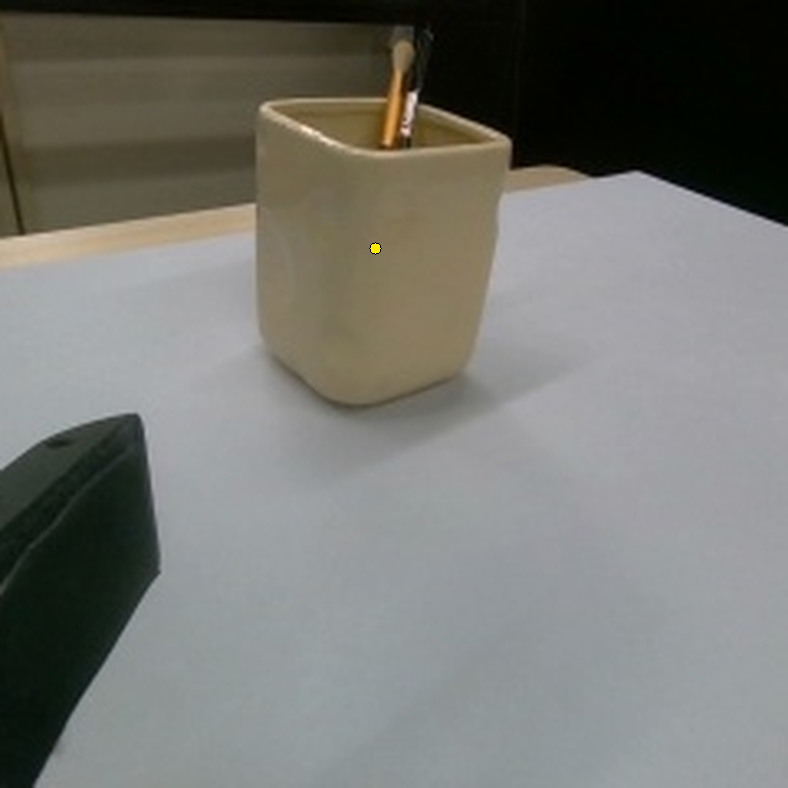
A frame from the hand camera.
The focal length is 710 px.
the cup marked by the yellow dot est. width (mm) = 98
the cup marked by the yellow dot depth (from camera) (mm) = 256
